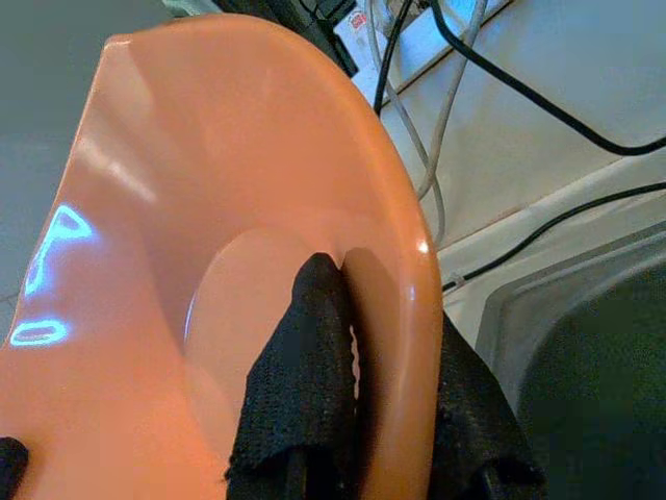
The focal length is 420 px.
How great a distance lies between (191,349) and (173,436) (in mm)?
35

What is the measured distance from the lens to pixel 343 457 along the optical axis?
56 mm

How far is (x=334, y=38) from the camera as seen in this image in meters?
0.433

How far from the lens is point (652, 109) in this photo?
0.324 meters

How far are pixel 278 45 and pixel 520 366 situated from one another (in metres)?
0.261

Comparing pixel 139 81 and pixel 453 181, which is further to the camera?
pixel 453 181

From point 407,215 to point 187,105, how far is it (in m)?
0.103

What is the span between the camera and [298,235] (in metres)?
0.129

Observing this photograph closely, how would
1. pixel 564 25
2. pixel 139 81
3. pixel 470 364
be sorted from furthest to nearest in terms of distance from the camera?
pixel 564 25
pixel 139 81
pixel 470 364

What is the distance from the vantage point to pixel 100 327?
0.187 m

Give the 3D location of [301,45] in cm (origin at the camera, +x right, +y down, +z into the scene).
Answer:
(-0.6, -4.2, 8.5)

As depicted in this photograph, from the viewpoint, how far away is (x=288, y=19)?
45.4cm

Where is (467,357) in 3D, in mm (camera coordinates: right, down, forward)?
(22, 18, 66)

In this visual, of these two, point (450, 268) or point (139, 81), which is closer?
point (139, 81)

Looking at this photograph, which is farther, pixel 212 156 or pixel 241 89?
pixel 212 156

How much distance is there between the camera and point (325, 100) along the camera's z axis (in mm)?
79

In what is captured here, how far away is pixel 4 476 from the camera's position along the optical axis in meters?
0.160

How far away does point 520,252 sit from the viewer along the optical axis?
39.6cm

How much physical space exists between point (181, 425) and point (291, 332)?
0.132 meters

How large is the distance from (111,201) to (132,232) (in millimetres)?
16

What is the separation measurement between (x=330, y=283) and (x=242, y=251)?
8.5 centimetres

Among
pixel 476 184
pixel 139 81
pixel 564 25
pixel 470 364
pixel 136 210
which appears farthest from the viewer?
pixel 476 184

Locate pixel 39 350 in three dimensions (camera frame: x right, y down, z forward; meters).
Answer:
(-0.131, 0.046, 0.184)
